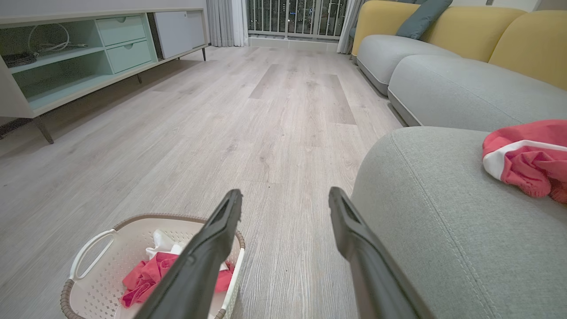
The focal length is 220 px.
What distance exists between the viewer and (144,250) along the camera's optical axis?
20.76 inches

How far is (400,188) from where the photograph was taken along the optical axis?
1.245ft

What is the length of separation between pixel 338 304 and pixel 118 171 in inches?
36.58

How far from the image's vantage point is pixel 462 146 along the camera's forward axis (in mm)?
395

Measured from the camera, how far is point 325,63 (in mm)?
2865

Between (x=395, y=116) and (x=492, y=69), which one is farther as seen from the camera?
(x=395, y=116)

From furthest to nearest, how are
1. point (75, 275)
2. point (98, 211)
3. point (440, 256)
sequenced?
point (98, 211)
point (75, 275)
point (440, 256)

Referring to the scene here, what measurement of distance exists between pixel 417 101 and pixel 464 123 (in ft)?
1.34

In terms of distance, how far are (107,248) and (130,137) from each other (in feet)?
2.77

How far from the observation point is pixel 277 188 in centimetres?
84.3

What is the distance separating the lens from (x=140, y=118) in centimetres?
130.5

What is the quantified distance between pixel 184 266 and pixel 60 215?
3.091 ft

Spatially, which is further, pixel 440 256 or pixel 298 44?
pixel 298 44

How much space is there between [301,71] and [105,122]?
1902mm

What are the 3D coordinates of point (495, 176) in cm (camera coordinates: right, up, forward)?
(29.9, -2.3, 30.4)

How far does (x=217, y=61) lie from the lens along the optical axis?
267.8cm

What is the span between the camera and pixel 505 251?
0.23m

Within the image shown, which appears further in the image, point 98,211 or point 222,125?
point 222,125

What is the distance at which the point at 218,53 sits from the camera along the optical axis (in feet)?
10.28

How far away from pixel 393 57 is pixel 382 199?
1.59m

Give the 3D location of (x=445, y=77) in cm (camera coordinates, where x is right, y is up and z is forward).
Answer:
(74.9, 38.1, 100.2)

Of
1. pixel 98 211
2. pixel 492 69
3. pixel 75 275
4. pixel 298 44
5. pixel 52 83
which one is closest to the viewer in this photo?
pixel 75 275

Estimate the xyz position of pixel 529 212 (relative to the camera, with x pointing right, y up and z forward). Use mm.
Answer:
(303, -64, 259)
